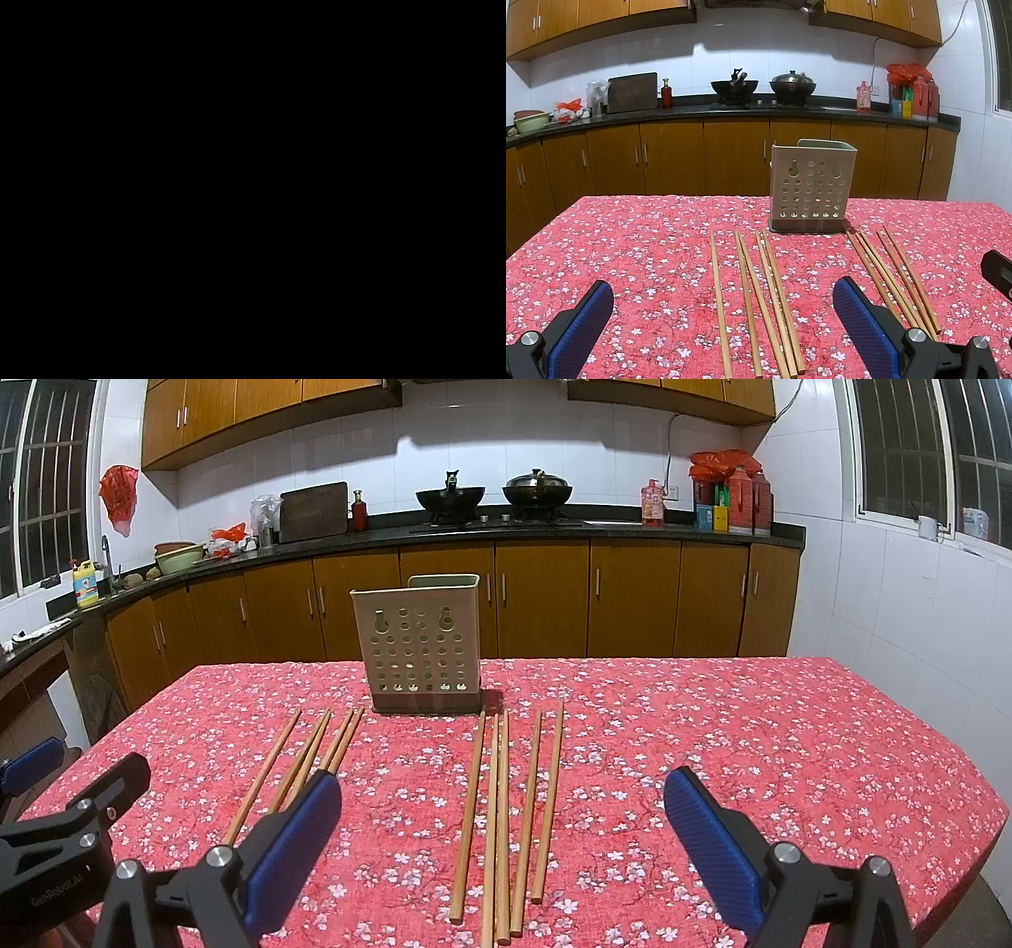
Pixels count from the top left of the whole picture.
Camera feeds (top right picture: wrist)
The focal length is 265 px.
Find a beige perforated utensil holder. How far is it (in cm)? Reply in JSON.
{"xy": [811, 185], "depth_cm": 39.7}
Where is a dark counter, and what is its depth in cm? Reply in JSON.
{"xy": [681, 115], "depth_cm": 145.1}
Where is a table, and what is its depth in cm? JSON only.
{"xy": [638, 252], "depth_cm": 38.2}
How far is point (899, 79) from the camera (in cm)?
165.6
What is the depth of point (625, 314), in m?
0.265
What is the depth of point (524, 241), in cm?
132.9
